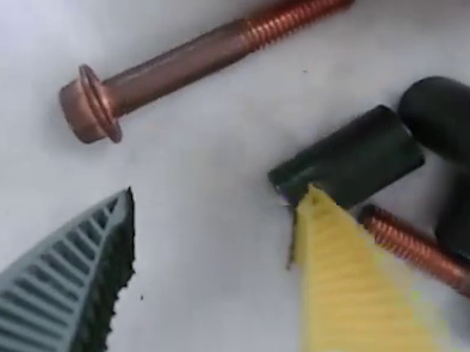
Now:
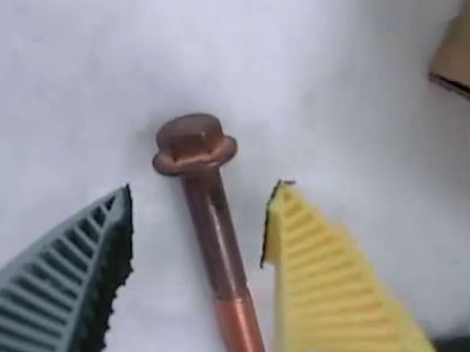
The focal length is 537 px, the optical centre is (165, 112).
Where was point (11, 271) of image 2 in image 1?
on the gripper
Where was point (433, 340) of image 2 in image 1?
[303, 150]
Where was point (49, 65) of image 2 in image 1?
out of view
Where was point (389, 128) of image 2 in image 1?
out of view
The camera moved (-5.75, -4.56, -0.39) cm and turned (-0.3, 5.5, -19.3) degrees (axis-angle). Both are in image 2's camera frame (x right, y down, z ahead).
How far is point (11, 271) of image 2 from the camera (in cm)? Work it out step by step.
In image 1: it moves with the camera, so can't triangulate
Estimated depth ≈ 9.7 cm
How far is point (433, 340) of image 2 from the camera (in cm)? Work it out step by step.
In image 1: (303, 150)
Lens distortion: small
With the camera's turn undone = (303, 150) rotated by (0.3, -5.5, 19.3) degrees = (231, 181)
Disparity in x = 231 − 433 = -202 px
Pixels from centre = 231 − 165 = 66 px
Depth = (focal length × move right − pixels from centre × move ahead) / disparity = (537 × (-5.75) − 66 × (-0.39)) / (-202) = (-3087.75 − (-25.74)) / (-202) = -3062.01 / (-202) = 15.2 cm
